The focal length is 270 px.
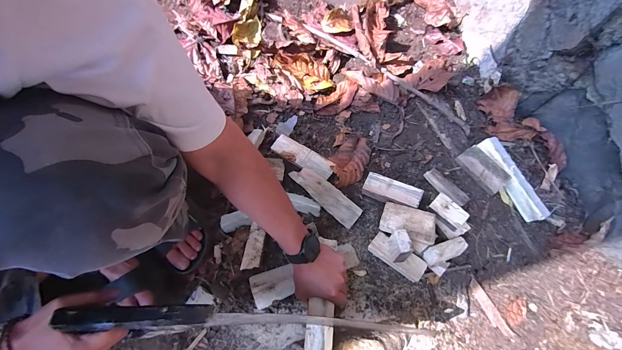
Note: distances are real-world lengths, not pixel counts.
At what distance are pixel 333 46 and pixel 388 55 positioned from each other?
5.74 inches

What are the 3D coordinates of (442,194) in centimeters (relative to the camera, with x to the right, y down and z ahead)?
(26.4, 4.0, 54.7)

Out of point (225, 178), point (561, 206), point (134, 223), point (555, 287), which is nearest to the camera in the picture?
point (134, 223)

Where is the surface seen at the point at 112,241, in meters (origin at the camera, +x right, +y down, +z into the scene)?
(-0.138, 0.046, 0.189)

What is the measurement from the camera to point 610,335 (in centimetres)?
46.3

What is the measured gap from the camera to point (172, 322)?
1.098ft

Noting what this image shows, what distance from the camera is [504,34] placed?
0.64 m

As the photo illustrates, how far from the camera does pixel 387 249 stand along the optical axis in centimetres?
53.6

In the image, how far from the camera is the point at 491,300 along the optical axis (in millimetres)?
520

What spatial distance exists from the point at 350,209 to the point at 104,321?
0.42 meters

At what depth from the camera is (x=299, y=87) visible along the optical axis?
68.1 centimetres

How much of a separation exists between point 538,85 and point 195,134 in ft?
2.30

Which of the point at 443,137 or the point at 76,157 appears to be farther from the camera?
the point at 443,137

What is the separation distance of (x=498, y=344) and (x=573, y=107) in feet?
1.60

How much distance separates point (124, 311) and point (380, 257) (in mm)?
424

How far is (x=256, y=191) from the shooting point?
1.189ft

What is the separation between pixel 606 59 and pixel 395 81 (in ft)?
1.23

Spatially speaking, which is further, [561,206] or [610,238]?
[561,206]

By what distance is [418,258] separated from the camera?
53.1 cm

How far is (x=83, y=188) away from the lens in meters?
0.17

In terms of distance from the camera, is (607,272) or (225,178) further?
(607,272)

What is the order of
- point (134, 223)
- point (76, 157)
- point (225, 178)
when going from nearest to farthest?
point (76, 157) < point (134, 223) < point (225, 178)

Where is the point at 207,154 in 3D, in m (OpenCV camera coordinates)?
(-0.122, -0.024, 0.319)
